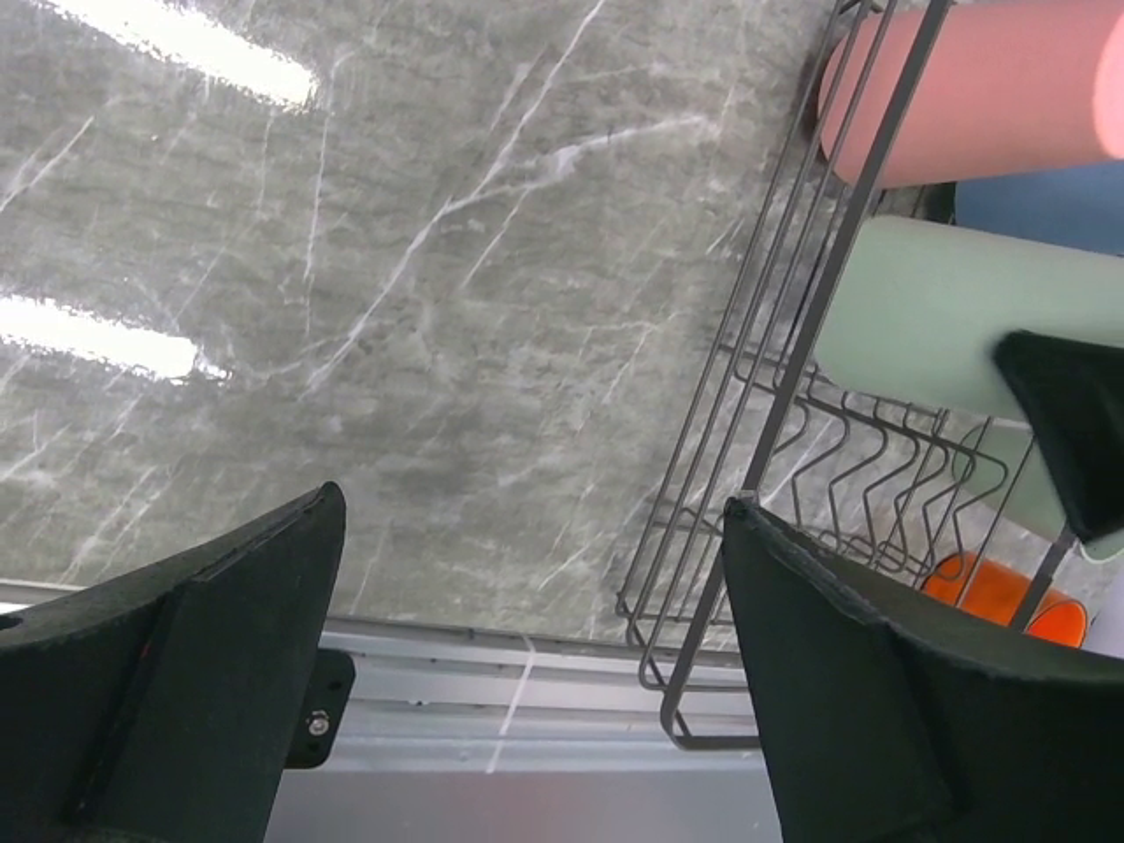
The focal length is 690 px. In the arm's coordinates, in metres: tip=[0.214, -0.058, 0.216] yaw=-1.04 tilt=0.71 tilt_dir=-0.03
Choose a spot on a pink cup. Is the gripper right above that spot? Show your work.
Pink cup: at (1021, 88)
Where the gripper would land: (370, 345)
Error right in the picture ≈ 0.241 m
Error up in the picture ≈ 0.112 m
Picture right, in the arm's axes = (cos(yaw), sin(yaw)) = (cos(-1.04), sin(-1.04)) = (0.506, -0.862)
Picture up, in the arm's axes = (-sin(yaw), cos(yaw)) = (0.862, 0.506)
Move = error right × picture right + error up × picture up = 0.241 × (0.506, -0.862) + 0.112 × (0.862, 0.506) = (0.218, -0.151) m
New position = tip + move = (0.214, -0.058) + (0.218, -0.151) = (0.432, -0.209) m
Distance to move = √(0.218² + (-0.151)²) = 0.265 m
Lined up (within 0.02 m)? 0.265 ≥ 0.02, so no
